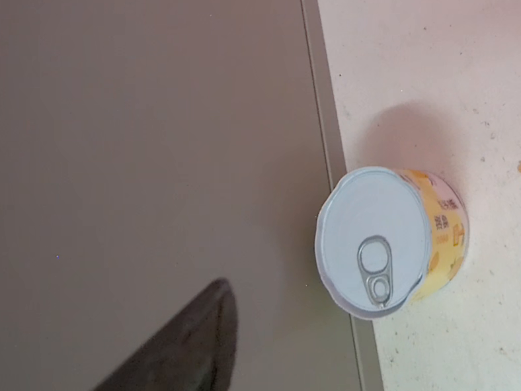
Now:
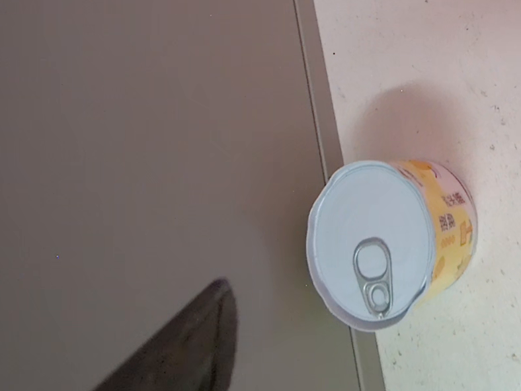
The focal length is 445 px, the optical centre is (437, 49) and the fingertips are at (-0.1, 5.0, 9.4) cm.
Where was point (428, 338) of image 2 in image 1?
[423, 336]
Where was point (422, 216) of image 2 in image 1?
[420, 215]
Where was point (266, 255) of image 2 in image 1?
[276, 254]
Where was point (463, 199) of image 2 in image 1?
[456, 206]
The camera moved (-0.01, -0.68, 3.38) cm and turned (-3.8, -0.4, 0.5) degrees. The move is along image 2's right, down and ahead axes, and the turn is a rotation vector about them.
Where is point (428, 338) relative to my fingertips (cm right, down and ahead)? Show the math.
In image 1: (423, 336)
Lens distortion: small
Corrected for the turn = (423, 336) rotated by (3.8, 0.4, -0.5) degrees = (429, 296)
Shift in y = 296 - 338 = -42 px
Pixels from centre = 296 - 49 = 247 px
Depth = (focal length × move down - pixels from centre × move ahead) / shift = (445 × (-0.68) - 247 × 3.38) / (-42) = (-302.6 - 834.86) / (-42) = -1137.46 / (-42) = 27.1 cm
Right of the camera ≈ -0.5 cm
Down from the camera ≈ 16.5 cm
Offset = (right, down, depth) - fingertips = (-0.5, 16.5, 27.1) - (-0.1, 5.0, 9.4) = (-0.4, 11.5, 17.7) cm
Between the fingers? no
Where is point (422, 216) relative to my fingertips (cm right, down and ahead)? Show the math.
In image 1: (420, 215)
Lens distortion: small
Corrected for the turn = (420, 215) rotated by (3.8, 0.4, -0.5) degrees = (425, 182)
Shift in y = 182 - 216 = -34 px
Pixels from centre = 182 - 49 = 133 px
Depth = (focal length × move down - pixels from centre × move ahead) / shift = (445 × (-0.68) - 133 × 3.38) / (-34) = (-302.6 - 449.54) / (-34) = -752.14 / (-34) = 22.1 cm
Right of the camera ≈ -0.7 cm
Down from the camera ≈ 7.8 cm
Offset = (right, down, depth) - fingertips = (-0.7, 7.8, 22.1) - (-0.1, 5.0, 9.4) = (-0.6, 2.8, 12.7) cm
Between the fingers? no
